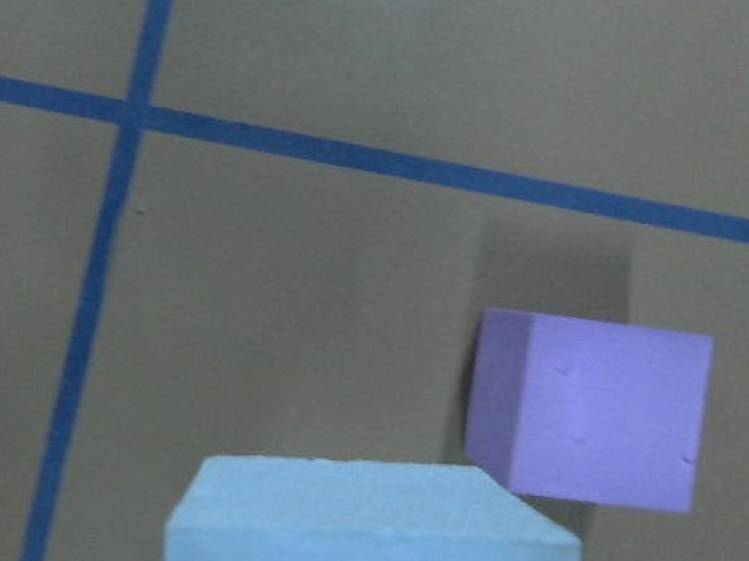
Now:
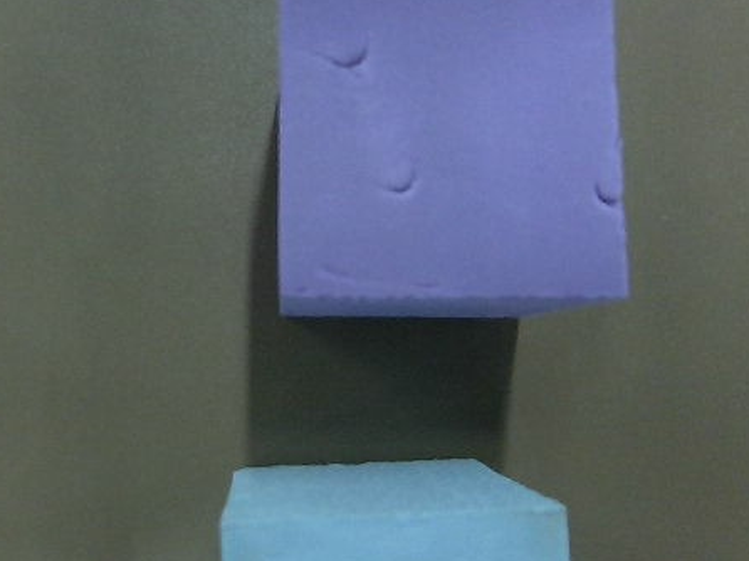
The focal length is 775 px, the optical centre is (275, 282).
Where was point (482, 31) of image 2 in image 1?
[637, 362]
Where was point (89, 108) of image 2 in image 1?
[364, 305]
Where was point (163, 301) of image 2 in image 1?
[395, 431]
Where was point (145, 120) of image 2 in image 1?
[398, 317]
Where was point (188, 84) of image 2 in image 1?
[428, 298]
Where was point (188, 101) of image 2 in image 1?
[426, 309]
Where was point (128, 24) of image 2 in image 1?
[395, 254]
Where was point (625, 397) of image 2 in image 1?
[662, 524]
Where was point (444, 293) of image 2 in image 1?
[594, 498]
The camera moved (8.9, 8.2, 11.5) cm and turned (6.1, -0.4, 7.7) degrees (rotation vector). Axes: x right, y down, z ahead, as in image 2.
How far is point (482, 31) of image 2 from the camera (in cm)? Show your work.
Same point in image 1: (637, 362)
Lens distortion: small
Corrected for the turn = (637, 362) rotated by (-6.1, 0.4, -7.7) degrees = (662, 396)
Disparity in y = 396 − 31 = 365 px
Pixels from centre = 396 − 282 = 114 px
Depth = (focal length × move down − pixels from centre × move ahead) / disparity = (775 × 8.2 − 114 × 11.5) / 365 = (6355 − 1311) / 365 = 5044 / 365 = 13.8 cm
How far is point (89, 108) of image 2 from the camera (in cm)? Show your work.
Same point in image 1: (364, 305)
Lens distortion: small
Corrected for the turn = (364, 305) rotated by (-6.1, 0.4, -7.7) degrees = (378, 375)
Disparity in x = 378 − 89 = 289 px
Pixels from centre = 378 − 275 = 103 px
Depth = (focal length × move right − pixels from centre × move ahead) / disparity = (775 × 8.9 − 103 × 11.5) / 289 = (6897.5 − 1184.5) / 289 = 5713 / 289 = 19.8 cm
